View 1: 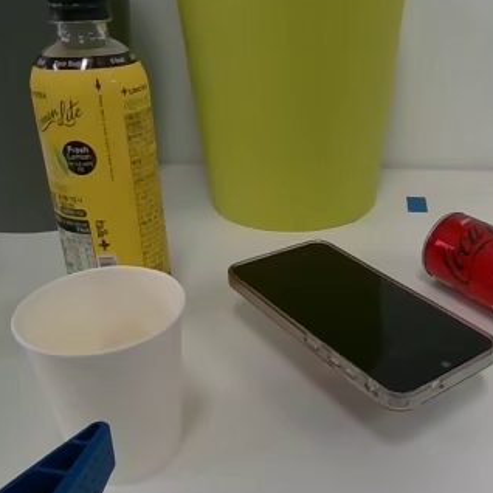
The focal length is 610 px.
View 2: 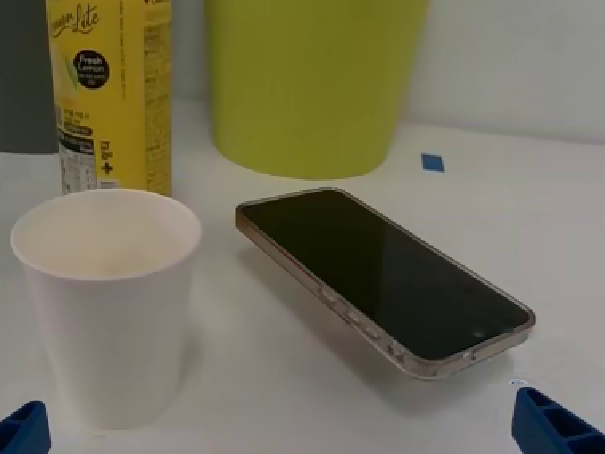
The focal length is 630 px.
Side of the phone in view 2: right.
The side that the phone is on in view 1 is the right.
